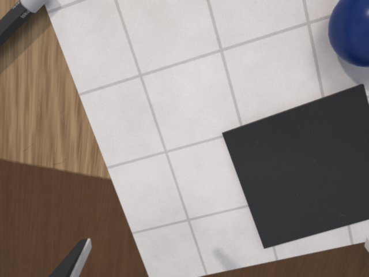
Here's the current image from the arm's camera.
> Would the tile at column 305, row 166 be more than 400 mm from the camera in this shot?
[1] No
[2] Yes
1
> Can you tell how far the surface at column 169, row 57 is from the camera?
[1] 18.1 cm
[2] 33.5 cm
1
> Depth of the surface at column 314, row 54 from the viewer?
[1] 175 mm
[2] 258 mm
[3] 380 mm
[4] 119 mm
1
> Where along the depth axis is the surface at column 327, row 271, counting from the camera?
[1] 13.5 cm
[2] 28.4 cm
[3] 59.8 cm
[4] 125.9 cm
4
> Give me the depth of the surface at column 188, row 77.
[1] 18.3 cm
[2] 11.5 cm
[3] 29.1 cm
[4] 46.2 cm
1
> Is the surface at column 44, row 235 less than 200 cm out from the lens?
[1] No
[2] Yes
2
